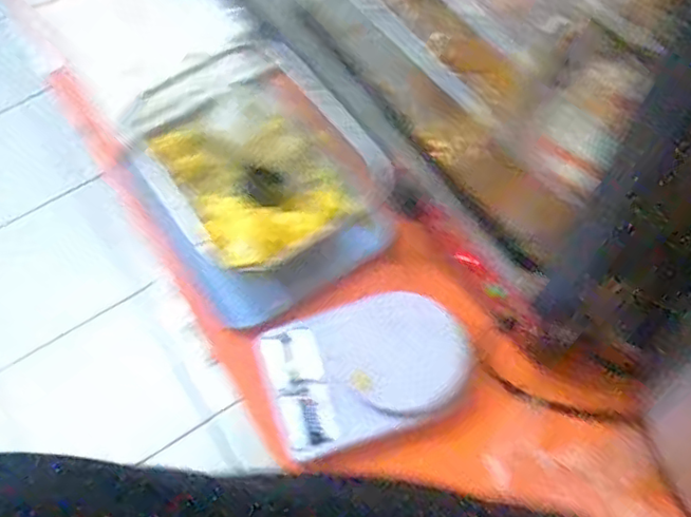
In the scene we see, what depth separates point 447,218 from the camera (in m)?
0.635

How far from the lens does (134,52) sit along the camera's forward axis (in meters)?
0.913

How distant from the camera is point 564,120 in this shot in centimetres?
56.4

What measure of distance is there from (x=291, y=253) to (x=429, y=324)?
5.94 inches

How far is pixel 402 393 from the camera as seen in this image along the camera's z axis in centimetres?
62.9

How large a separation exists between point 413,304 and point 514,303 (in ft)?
0.314

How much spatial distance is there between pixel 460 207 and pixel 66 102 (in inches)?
16.03

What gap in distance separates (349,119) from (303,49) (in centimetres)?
10.2

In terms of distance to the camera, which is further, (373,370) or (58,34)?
(58,34)

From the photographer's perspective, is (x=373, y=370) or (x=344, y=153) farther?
(x=344, y=153)

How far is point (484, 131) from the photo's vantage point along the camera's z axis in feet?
1.956

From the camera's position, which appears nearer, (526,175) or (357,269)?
(526,175)

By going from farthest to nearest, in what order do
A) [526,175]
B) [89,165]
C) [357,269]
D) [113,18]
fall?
[113,18], [89,165], [357,269], [526,175]

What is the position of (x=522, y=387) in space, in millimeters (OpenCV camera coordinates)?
(167, 122, 622)

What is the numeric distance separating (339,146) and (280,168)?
0.070 metres

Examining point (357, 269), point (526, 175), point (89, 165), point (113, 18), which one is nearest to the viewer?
point (526, 175)

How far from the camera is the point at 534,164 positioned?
0.590m

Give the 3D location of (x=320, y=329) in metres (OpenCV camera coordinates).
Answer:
(-0.024, 0.070, 0.649)

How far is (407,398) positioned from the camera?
629 mm

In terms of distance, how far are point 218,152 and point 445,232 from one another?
0.269 meters

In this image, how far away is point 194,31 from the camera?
963mm

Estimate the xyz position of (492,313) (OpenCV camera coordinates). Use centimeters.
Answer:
(14.0, 5.3, 62.8)

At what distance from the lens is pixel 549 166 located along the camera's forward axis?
584 millimetres
